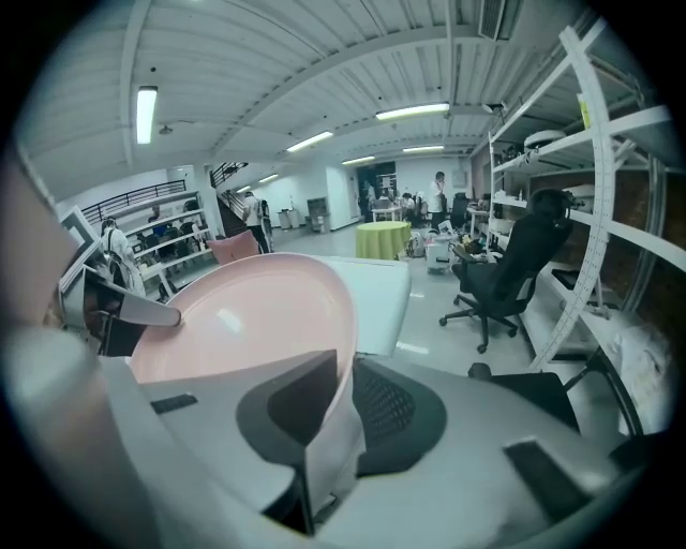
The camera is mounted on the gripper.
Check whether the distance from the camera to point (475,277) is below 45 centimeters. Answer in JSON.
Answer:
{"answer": false}
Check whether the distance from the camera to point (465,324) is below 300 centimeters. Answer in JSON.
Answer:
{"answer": true}
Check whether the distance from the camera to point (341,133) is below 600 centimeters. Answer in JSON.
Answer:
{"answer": true}
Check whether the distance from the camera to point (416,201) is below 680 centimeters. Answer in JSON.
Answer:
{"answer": true}
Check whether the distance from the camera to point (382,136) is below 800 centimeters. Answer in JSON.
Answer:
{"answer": true}
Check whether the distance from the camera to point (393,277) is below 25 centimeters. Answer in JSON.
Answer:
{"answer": false}
